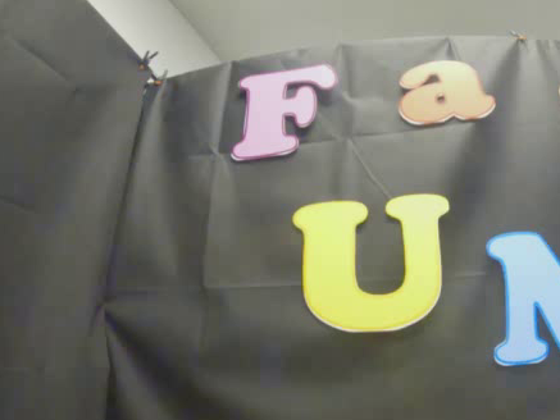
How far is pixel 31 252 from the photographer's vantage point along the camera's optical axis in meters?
0.817

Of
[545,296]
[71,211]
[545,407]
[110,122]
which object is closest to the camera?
[545,407]

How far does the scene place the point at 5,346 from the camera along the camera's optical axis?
67.5 centimetres

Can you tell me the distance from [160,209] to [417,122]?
0.717 metres

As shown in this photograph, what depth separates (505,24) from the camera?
2.165 meters

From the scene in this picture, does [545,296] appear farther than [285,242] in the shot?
No

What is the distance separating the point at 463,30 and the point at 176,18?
1.828 m

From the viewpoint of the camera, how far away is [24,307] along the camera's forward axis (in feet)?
2.479

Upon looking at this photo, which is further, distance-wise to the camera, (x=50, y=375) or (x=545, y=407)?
(x=50, y=375)

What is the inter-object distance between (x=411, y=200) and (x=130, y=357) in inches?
31.82

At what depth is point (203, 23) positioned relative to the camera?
2530 mm

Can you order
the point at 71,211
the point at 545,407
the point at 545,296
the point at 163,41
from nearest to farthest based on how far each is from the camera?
the point at 545,407
the point at 545,296
the point at 71,211
the point at 163,41

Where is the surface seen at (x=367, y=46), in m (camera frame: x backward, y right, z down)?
(-1.200, 0.257, -0.605)

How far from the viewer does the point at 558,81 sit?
0.926 metres

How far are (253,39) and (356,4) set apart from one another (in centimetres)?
75.8

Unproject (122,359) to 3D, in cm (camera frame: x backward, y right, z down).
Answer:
(-91.4, -40.8, 40.5)

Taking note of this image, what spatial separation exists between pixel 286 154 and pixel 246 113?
0.762ft

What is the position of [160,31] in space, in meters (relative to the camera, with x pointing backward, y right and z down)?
(-2.127, -0.705, -1.211)

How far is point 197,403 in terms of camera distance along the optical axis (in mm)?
827

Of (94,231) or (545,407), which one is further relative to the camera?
(94,231)

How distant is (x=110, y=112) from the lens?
1183 mm

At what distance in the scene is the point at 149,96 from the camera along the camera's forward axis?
4.439 feet

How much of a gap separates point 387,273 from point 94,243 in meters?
0.739
